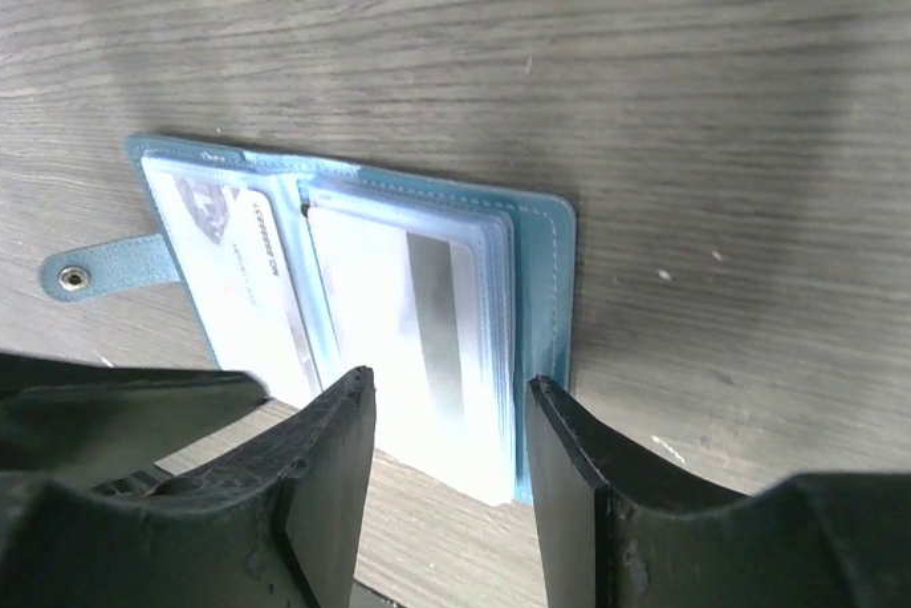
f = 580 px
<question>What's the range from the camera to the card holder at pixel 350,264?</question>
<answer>~0.155 m</answer>
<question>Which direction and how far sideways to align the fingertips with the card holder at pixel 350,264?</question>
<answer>left 0.027 m</answer>
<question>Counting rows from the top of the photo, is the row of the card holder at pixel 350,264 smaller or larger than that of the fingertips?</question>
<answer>smaller</answer>
